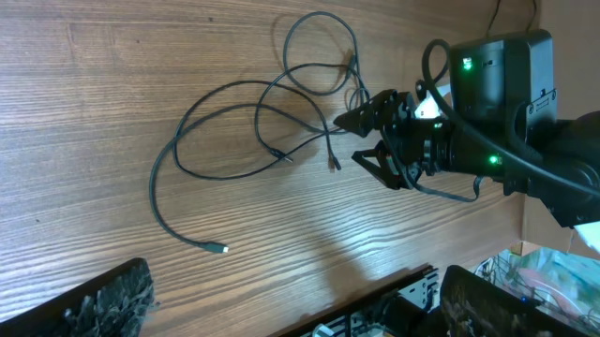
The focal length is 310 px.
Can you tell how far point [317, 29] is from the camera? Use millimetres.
440 millimetres
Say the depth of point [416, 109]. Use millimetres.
354 millimetres
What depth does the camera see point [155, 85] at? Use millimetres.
347 millimetres
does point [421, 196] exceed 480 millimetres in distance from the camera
Yes
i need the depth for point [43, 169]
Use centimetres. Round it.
31 centimetres
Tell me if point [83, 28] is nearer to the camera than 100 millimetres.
No
